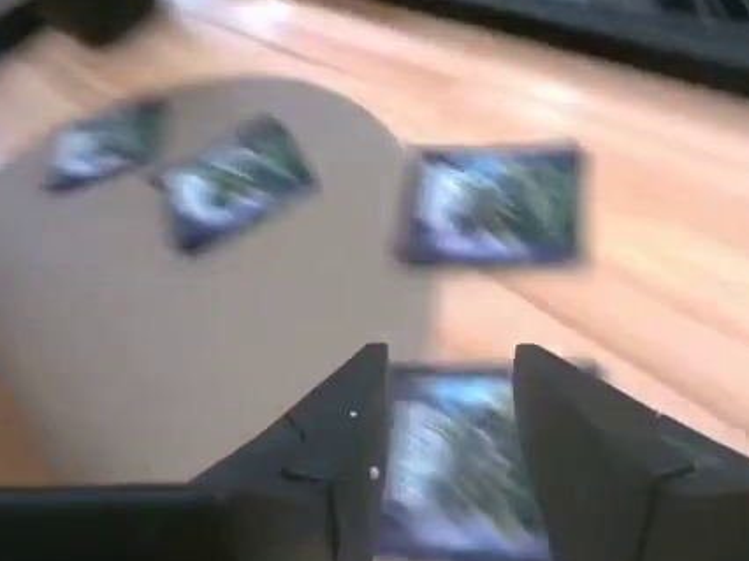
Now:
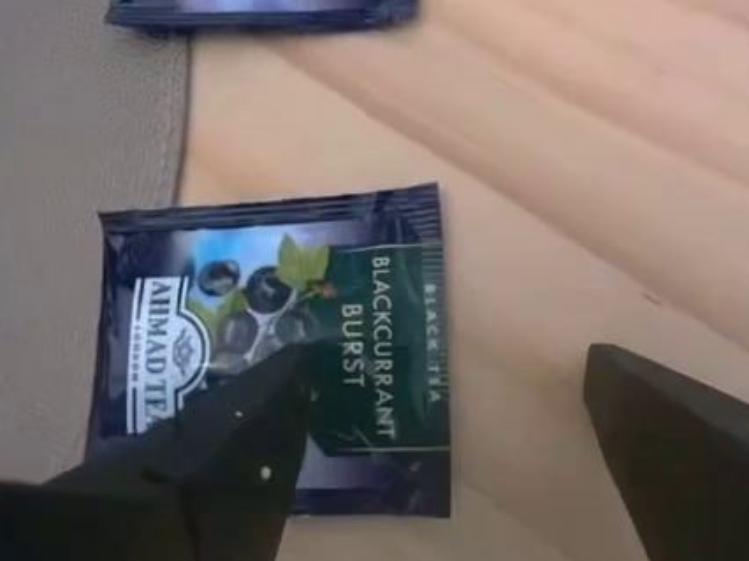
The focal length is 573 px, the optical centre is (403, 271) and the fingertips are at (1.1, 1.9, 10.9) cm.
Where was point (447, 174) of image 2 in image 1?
[596, 351]
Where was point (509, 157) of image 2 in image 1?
[641, 345]
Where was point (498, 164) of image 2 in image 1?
[634, 349]
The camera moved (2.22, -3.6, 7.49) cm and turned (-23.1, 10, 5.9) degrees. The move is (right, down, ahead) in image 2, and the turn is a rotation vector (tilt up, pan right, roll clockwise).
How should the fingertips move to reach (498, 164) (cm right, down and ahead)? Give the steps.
Same point in image 1: (634, 349)
Lens distortion: small
Corrected for the turn = (634, 349) rotated by (23.1, -10, -5.9) degrees = (524, 97)
Shift in y = 97 - 164 = -67 px
Pixels from centre = 97 - 271 = -174 px
Depth = (focal length * move down - pixels from centre * move ahead) / shift = (573 * (-3.6) - (-174) * 7.49) / (-67) = (-2062.8 - (-1303.26)) / (-67) = -759.54 / (-67) = 11.3 cm
Right of the camera = (x - centre x) * depth / focal length = (498 - 403) * 11.3 / 573 = 1.9 cm
Down from the camera = (y - centre y) * depth / focal length = (164 - 271) * 11.3 / 573 = -2.1 cm
From the fingertips = (right, down, depth) - fingertips = (1.9, -2.1, 11.3) - (1.1, 1.9, 10.9) = (0.8, -4.0, 0.4) cm
Would the fingertips close on that exact spot? no
